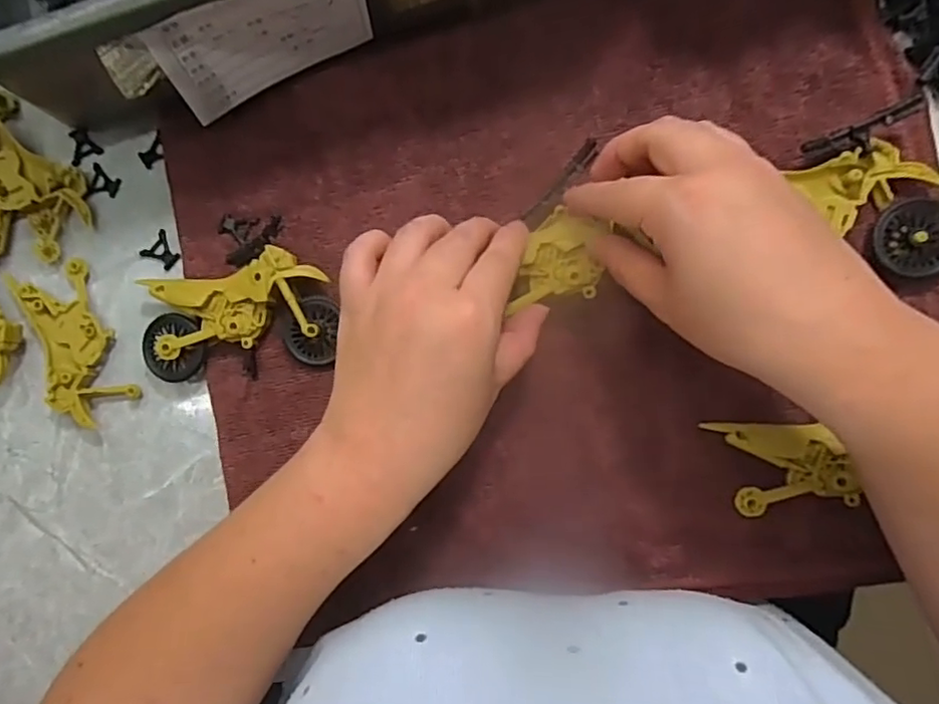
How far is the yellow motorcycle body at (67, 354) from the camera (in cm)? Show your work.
Endpoints: (27, 282), (90, 429)
Real size ≈ 9.5 cm
Apparent size = sqrt((90 - 27)^2 + (429 - 282)^2) = 160 px
Focal length ≈ 610 px
Depth = focal length * real size / apparent size = 610 * 9.5 / 160 = 36.2 cm
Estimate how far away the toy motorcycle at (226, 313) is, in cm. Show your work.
Endpoints: (143, 334), (339, 312)
Real size ≈ 11.0 cm
Apparent size = sqrt((339 - 143)^2 + (334 - 312)^2) = 197 px
Depth = focal length * real size / apparent size = 610 * 11.0 / 197 = 34.1 cm
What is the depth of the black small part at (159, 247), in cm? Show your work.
Endpoints: (165, 230), (141, 257)
Real size ≈ 2.2 cm
Apparent size = sqrt((165 - 141)^2 + (257 - 230)^2) = 36 px
Depth = focal length * real size / apparent size = 610 * 2.2 / 36 = 37.3 cm
